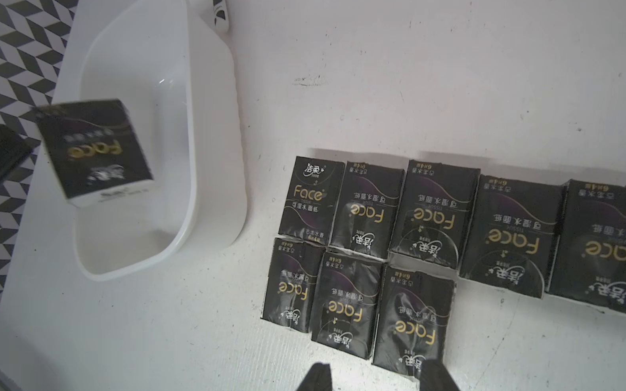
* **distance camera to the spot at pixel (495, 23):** 18.3 centimetres
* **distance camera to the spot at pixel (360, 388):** 18.3 centimetres
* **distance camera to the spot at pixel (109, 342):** 32.8 centimetres
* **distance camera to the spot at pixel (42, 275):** 42.1 centimetres
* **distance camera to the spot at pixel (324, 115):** 23.8 centimetres
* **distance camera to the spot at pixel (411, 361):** 15.2 centimetres
